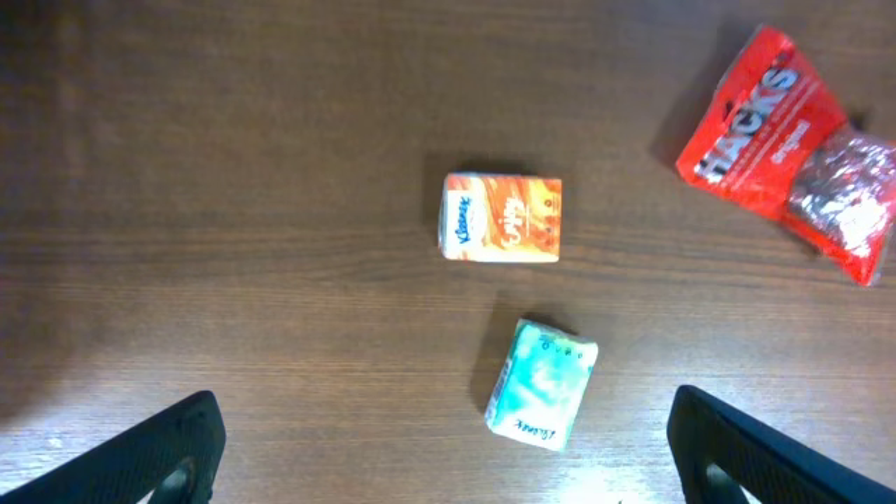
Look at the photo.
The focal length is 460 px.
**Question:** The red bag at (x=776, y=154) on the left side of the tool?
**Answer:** No.

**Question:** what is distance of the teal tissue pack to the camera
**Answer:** 0.293m.

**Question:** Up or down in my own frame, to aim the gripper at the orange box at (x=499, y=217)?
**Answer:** Down.

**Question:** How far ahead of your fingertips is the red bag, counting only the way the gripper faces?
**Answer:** 0.229m.

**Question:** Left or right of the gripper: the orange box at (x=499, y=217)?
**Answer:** Right.

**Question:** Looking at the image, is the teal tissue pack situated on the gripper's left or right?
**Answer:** Right.

